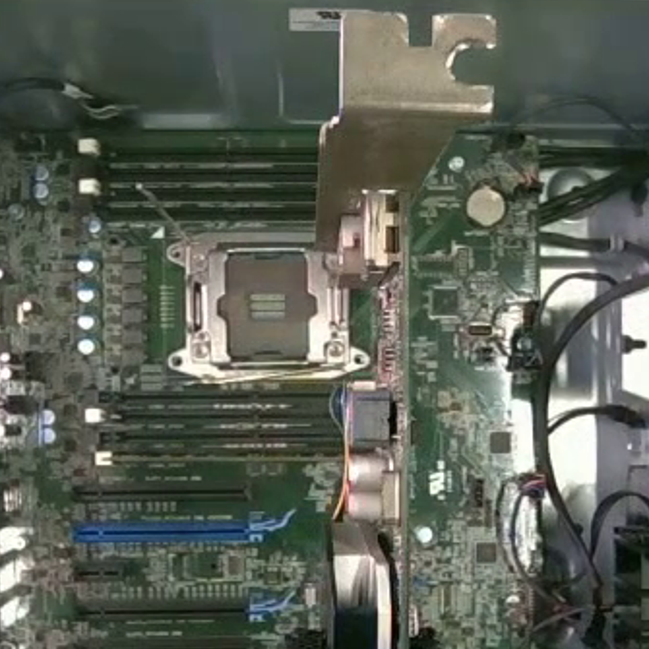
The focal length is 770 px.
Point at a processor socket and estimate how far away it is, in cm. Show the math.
Pixel: (264, 301)
Opposite edges: (186, 308), (347, 308)
Apparent span = 347 − 186 = 161 px
Physical span ≈ 8.2 cm
Distance = focal length × physical span ÷ apparent span = 770 × 8.2 ÷ 161 = 39.2 cm
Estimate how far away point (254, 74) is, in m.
0.324
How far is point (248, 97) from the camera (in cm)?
35.3
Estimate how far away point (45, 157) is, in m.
0.389
